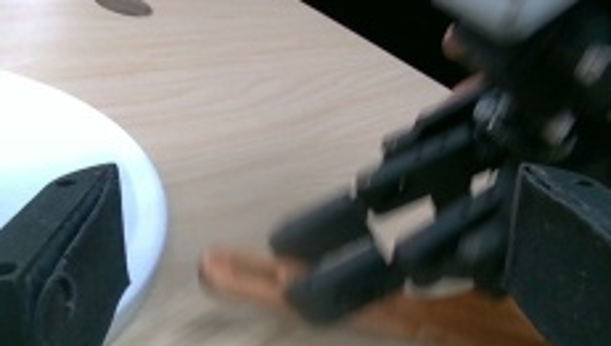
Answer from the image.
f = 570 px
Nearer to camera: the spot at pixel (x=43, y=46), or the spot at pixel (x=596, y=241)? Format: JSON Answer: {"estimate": "spot at pixel (x=596, y=241)"}
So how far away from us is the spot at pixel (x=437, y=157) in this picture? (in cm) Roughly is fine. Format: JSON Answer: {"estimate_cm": 23}
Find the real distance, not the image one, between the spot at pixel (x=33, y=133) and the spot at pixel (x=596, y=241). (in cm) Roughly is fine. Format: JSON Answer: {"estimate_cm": 25}
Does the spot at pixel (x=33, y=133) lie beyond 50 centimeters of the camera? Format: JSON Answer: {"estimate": false}
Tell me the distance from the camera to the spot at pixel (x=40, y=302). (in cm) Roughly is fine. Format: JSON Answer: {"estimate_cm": 7}
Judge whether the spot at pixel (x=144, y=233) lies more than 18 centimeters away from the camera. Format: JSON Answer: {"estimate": true}
